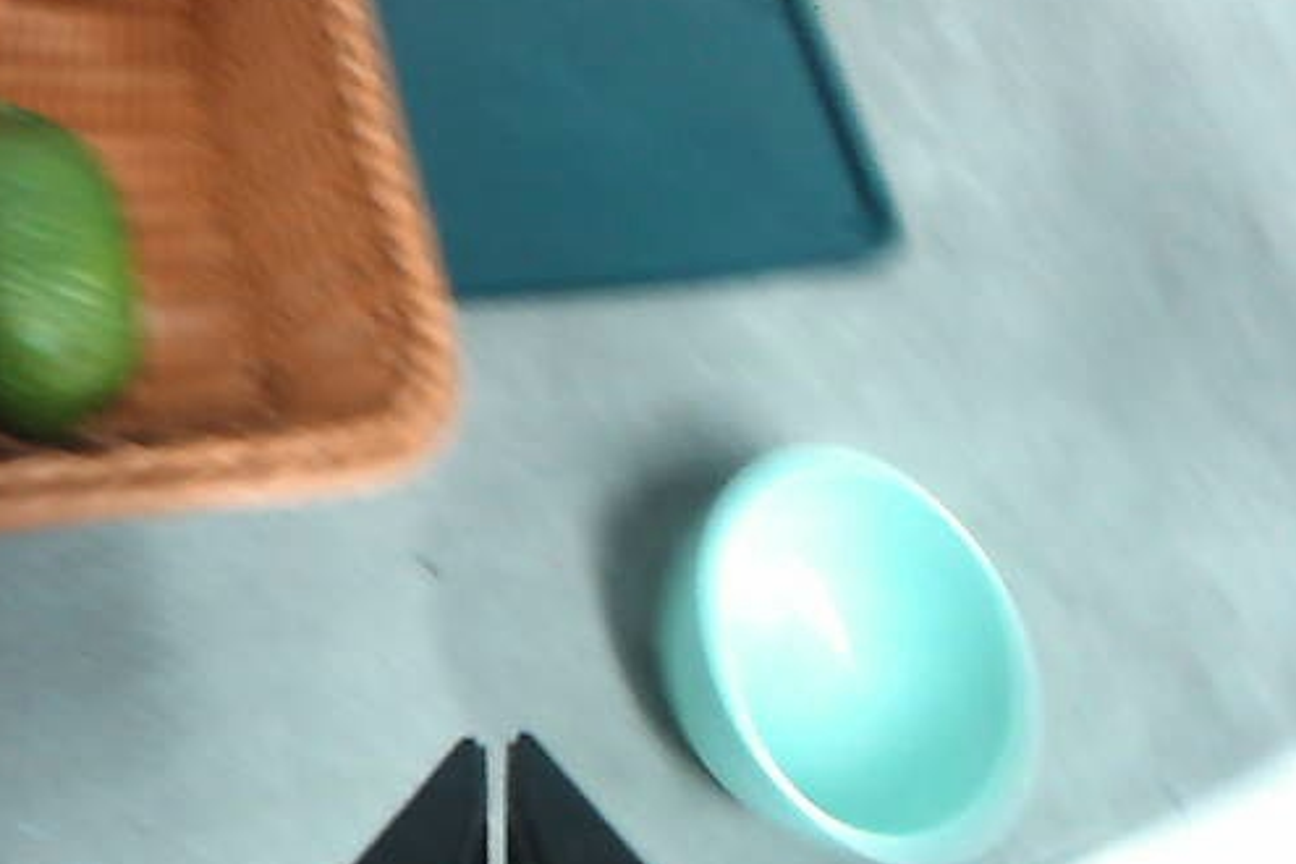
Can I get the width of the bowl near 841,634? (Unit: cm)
12.3 centimeters
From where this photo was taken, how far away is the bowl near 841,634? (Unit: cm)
41.5 centimeters
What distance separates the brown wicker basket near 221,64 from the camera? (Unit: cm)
36.2 centimeters
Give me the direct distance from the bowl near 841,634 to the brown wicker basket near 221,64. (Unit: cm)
27.7 centimeters
